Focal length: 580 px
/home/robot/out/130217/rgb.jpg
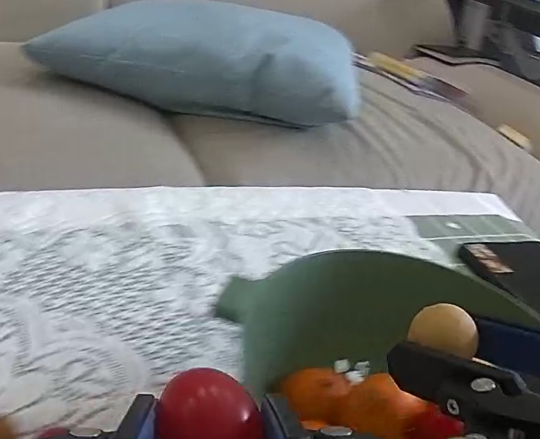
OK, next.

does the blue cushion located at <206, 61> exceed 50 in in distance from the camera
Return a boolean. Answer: False
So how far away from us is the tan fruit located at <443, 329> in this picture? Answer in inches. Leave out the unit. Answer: 7.5
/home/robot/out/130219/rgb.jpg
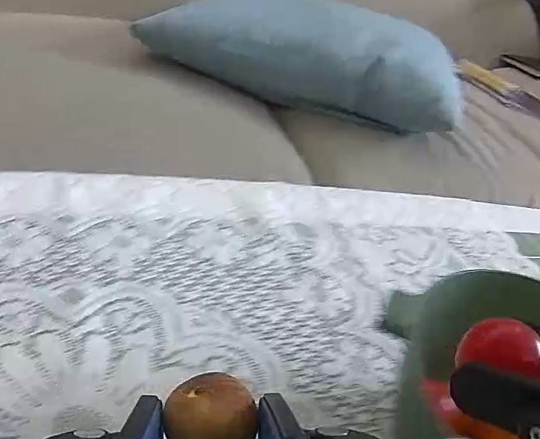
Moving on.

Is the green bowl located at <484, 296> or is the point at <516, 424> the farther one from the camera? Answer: green bowl located at <484, 296>
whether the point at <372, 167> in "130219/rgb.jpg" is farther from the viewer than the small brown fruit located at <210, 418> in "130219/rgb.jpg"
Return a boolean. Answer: True
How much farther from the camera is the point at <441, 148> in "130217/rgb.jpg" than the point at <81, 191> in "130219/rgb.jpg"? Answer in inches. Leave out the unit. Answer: 16.1
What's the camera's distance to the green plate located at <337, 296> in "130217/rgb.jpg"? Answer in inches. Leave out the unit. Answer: 13.2
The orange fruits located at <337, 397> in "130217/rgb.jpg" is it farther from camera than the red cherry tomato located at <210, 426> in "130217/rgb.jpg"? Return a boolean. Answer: True
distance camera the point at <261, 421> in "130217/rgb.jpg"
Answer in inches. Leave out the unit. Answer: 5.5
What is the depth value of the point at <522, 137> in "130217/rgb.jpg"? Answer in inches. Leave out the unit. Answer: 42.7
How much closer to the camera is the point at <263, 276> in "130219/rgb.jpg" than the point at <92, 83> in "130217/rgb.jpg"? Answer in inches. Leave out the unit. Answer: 13.2
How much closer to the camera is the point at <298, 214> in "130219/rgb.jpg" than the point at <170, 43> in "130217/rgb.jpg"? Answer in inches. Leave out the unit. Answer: 8.3
